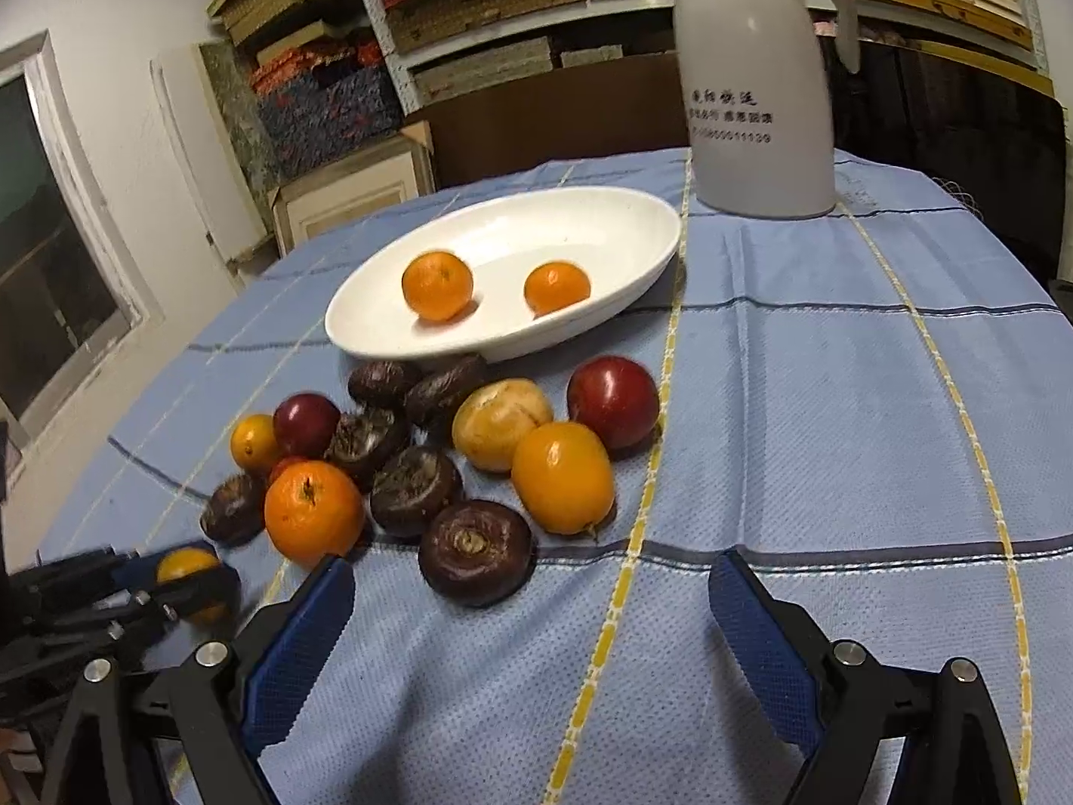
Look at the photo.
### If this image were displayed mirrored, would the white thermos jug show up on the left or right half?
Left.

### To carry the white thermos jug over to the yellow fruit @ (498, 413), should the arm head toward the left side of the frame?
Yes.

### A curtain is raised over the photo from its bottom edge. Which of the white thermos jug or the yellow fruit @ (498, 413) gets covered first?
The yellow fruit.

